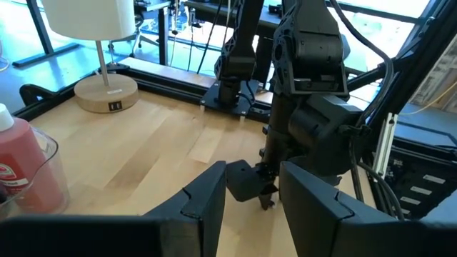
Q: What's the horizontal offset of the bottle near <23, 158> from the tool tip in this view?
A) right 26 centimeters
B) left 26 centimeters
A: B) left 26 centimeters
Q: In gripper-forward terms, how far away is the bottle near <23, 158> from the tips?
A) 24 centimeters
B) 15 centimeters
A: B) 15 centimeters
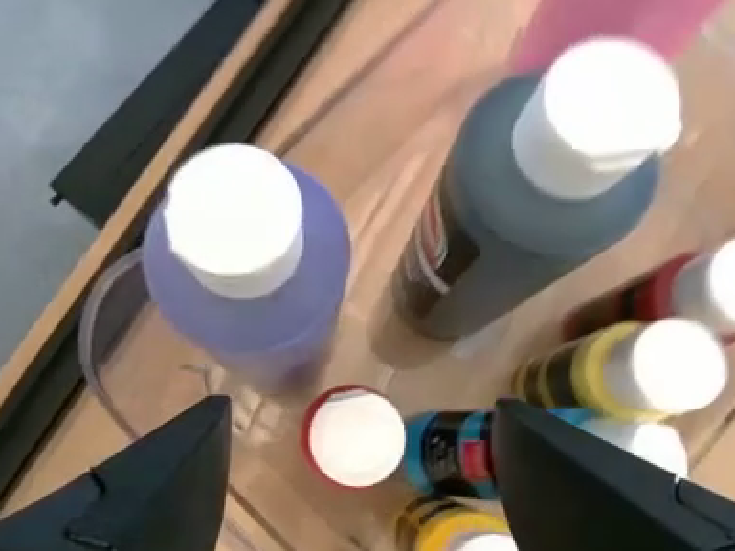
Q: What's the horizontal offset of the lilac bottle near <247, 249> from the tool tip in this view?
A) right 2 centimeters
B) left 2 centimeters
A: B) left 2 centimeters
Q: In gripper-forward terms, how far away is the white cap near <230, 213> from the tips?
A) 1 centimeter
B) 4 centimeters
C) 2 centimeters
A: C) 2 centimeters
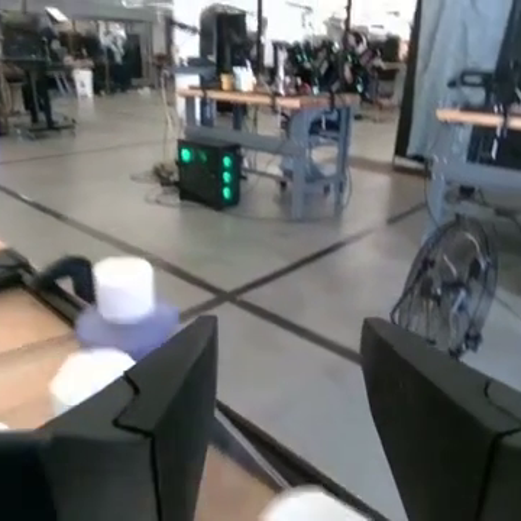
Q: What's the horizontal offset of the bottle near <129, 323> from the tool tip in this view?
A) left 7 centimeters
B) right 7 centimeters
A: A) left 7 centimeters
Q: In gripper-forward terms, how far away is the bottle near <129, 323> from the tips?
A) 19 centimeters
B) 10 centimeters
C) 35 centimeters
A: B) 10 centimeters
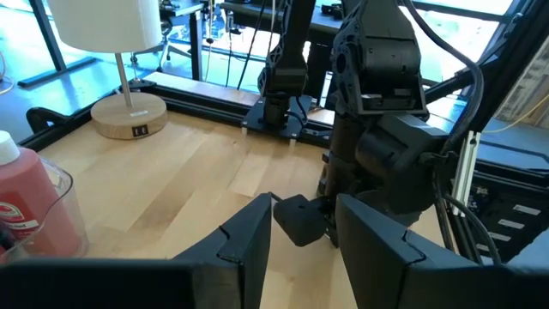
Q: What's the horizontal offset of the bottle near <29, 196> from the tool tip in this view?
A) right 25 centimeters
B) left 25 centimeters
A: B) left 25 centimeters
Q: In gripper-forward terms, how far away is the bottle near <29, 196> from the tips?
A) 23 centimeters
B) 14 centimeters
C) 5 centimeters
D) 9 centimeters
A: B) 14 centimeters
